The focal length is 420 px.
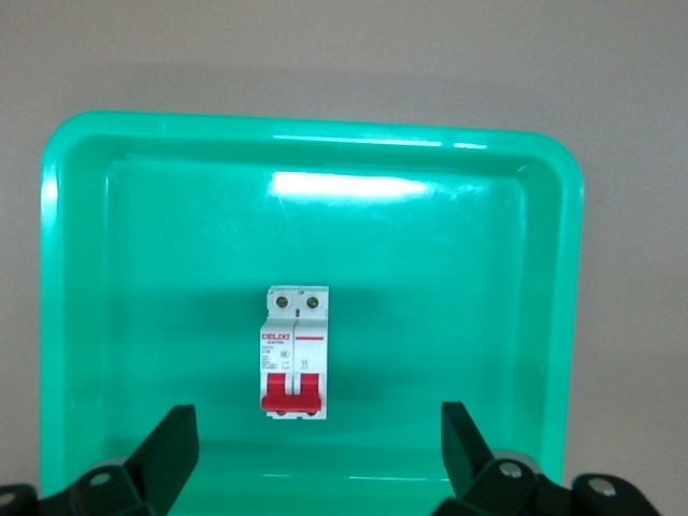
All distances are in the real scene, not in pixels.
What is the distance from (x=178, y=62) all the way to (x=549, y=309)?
28.9 cm

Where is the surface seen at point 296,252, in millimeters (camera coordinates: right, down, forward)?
(-34, -5, 284)

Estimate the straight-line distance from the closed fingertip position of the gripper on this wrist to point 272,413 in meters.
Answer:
0.073

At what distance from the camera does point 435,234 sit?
0.285 m

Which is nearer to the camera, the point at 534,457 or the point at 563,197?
the point at 563,197

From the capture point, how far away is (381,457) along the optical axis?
0.293m

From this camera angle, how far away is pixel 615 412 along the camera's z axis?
0.977 ft

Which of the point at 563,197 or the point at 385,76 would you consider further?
the point at 385,76

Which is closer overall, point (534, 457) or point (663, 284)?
point (534, 457)

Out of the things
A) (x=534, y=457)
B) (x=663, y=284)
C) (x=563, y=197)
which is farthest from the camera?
(x=663, y=284)

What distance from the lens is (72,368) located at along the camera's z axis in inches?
10.33

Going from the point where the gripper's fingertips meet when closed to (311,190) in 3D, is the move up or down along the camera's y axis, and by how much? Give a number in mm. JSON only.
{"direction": "up", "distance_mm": 106}

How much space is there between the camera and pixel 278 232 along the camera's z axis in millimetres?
282

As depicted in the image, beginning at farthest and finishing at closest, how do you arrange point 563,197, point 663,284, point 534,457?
1. point 663,284
2. point 534,457
3. point 563,197

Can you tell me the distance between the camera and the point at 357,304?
28.7 cm

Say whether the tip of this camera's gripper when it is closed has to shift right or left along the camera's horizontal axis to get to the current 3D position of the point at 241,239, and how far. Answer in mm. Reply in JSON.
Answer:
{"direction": "left", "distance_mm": 60}

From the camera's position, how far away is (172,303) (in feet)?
0.930

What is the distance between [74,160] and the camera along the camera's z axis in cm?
25.4

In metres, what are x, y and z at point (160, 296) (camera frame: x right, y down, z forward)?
(-0.127, 0.025, 0.283)

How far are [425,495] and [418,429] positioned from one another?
0.140ft

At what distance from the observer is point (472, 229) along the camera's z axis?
286 mm

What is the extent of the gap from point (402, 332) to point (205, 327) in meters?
0.136

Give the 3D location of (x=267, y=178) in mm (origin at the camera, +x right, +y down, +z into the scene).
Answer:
(-53, -54, 280)

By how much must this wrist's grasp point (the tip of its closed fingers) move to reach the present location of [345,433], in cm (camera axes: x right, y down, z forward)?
(1.0, 6.3, 12.8)

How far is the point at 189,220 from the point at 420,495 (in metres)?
0.244

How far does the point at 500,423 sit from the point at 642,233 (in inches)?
6.57

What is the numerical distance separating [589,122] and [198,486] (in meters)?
0.366
